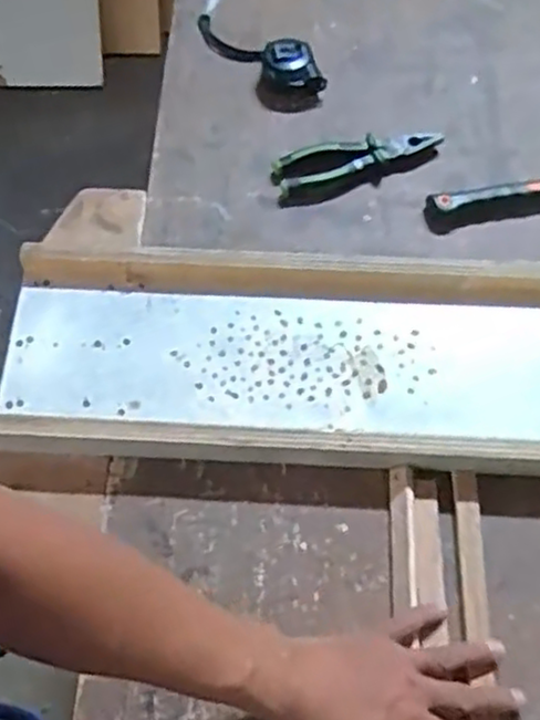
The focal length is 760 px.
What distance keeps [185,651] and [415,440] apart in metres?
0.262

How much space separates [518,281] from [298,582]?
325 millimetres

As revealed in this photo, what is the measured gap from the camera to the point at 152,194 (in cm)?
76.5

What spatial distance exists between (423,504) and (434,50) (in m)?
0.515

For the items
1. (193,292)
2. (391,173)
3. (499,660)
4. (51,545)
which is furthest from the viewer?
(391,173)

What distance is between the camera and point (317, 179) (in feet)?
2.507

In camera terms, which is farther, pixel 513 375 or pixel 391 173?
pixel 391 173

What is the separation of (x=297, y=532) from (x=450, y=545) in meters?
0.122

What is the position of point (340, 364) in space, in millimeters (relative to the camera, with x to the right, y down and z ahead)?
(61, 3, 672)

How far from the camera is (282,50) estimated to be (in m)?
0.808

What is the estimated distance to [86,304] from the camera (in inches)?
27.22

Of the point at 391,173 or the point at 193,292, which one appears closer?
the point at 193,292

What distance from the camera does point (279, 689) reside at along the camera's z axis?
0.491 m

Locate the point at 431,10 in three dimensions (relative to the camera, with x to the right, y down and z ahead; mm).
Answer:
(185, -404, 869)

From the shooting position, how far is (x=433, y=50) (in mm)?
843

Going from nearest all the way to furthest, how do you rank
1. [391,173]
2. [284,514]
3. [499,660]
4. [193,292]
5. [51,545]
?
[51,545] < [499,660] < [284,514] < [193,292] < [391,173]

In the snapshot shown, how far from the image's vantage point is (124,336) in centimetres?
67.6

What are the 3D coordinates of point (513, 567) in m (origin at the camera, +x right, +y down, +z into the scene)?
(0.192, 0.163, 0.614)

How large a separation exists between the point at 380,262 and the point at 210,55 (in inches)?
13.59

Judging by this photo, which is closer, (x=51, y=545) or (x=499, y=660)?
(x=51, y=545)

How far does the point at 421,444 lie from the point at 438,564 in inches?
3.69

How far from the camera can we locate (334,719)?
0.497 metres

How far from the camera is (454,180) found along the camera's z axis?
0.768 m
